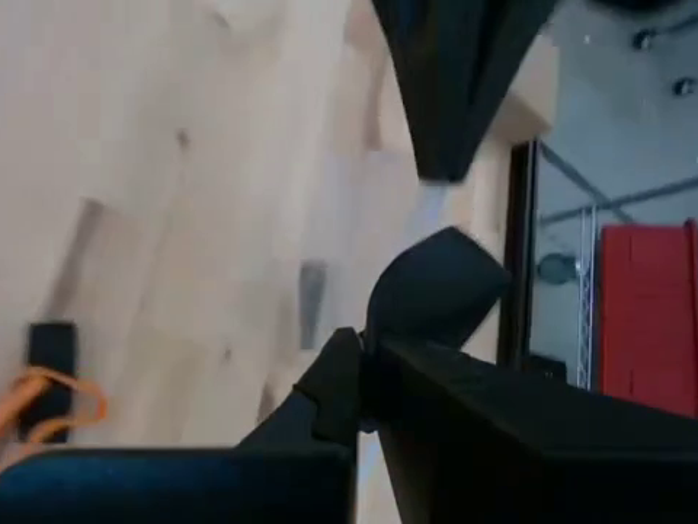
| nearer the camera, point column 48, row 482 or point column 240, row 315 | point column 48, row 482 |
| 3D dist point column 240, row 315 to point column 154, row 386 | 6 centimetres |
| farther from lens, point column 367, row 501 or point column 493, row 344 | point column 493, row 344 |
